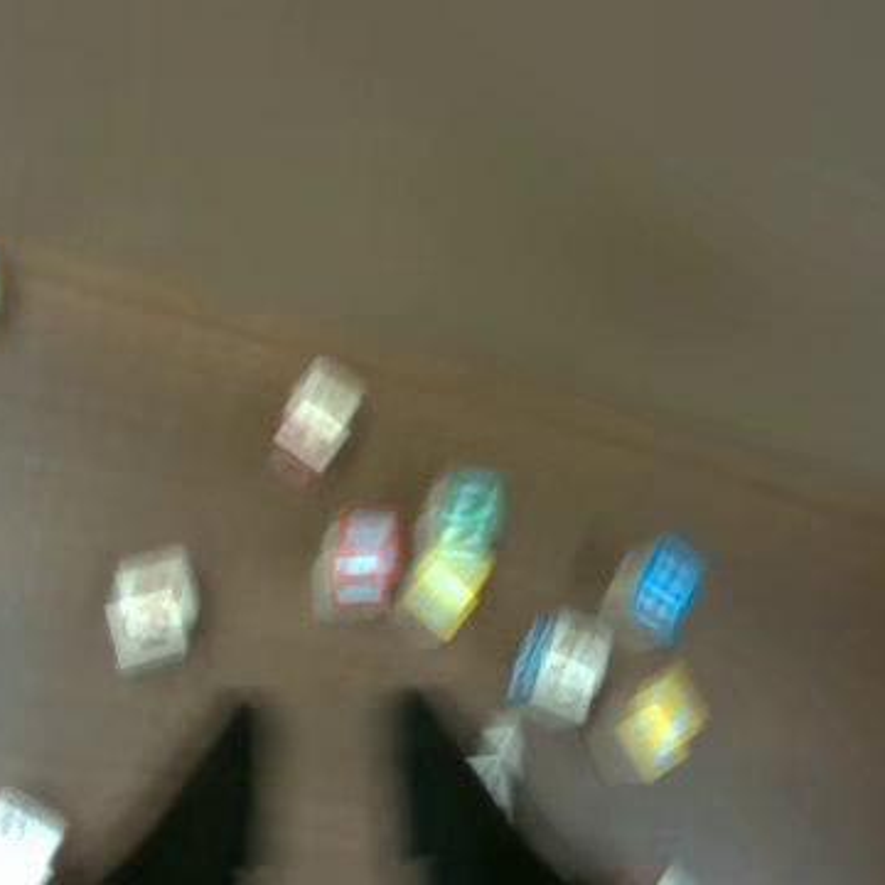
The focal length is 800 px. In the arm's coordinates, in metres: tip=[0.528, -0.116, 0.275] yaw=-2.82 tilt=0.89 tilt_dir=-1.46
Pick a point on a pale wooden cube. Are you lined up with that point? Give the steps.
Pale wooden cube: pixel (13, 844)
Going straight down, the gripper lands at: (169, 772)
Offset right in the image ~ -0.058 m
Offset up in the image ~ -0.027 m
Image right, in the arm's axes = (cos(yaw), sin(yaw)) = (cos(-2.82), sin(-2.82)) = (-0.949, -0.316)
Image up, in the arm's axes = (-sin(yaw), cos(yaw)) = (0.316, -0.949)
Move = offset right * image right + offset up * image up = -0.058 * (-0.949, -0.316) + (-0.027) * (0.316, -0.949) = (0.047, 0.044) m
Target = tip + move = (0.528, -0.116) + (0.047, 0.044) = (0.575, -0.072) m
Distance to move = sqrt(0.047**2 + 0.044**2) = 0.064 m
Lined up (within 0.02 m)? 0.064 >= 0.02, so no
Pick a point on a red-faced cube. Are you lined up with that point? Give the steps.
Red-faced cube: pixel (357, 561)
Going straight down, the gripper lands at: (169, 772)
Offset right in the image ~ 0.079 m
Offset up in the image ~ 0.095 m
Image right, in the arm's axes = (cos(yaw), sin(yaw)) = (cos(-2.82), sin(-2.82)) = (-0.949, -0.316)
Image up, in the arm's axes = (-sin(yaw), cos(yaw)) = (0.316, -0.949)
Move = offset right * image right + offset up * image up = 0.079 * (-0.949, -0.316) + 0.095 * (0.316, -0.949) = (-0.045, -0.115) m
Target = tip + move = (0.528, -0.116) + (-0.045, -0.115) = (0.483, -0.231) m
Distance to move = sqrt((-0.045)**2 + (-0.115)**2) = 0.123 m
Lined up (within 0.02 m)? 0.123 >= 0.02, so no
